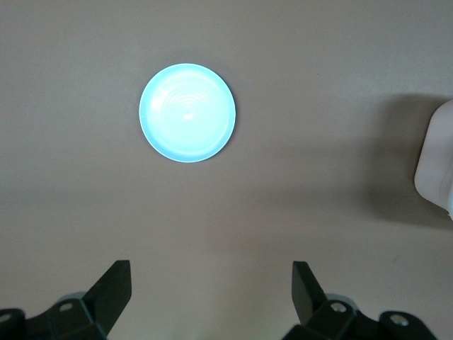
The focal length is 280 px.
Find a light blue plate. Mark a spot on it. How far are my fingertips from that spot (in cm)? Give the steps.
Where the fingertips would meet: pixel (211, 276), depth ≈ 16.4 cm
Light blue plate: pixel (186, 111), depth ≈ 53.4 cm
Forward = object depth - fingertip depth = 53.4 - 16.4 = 37.0 cm
Right of the fingertips ≈ -7.2 cm
Down from the fingertips ≈ -18.2 cm
Straight-line distance = √(forward² + right² + down²) = √(37.0² + (-7.2)² + (-18.2)²) = 41.9 cm
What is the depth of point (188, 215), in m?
0.584
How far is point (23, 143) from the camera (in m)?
0.569
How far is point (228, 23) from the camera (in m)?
0.506
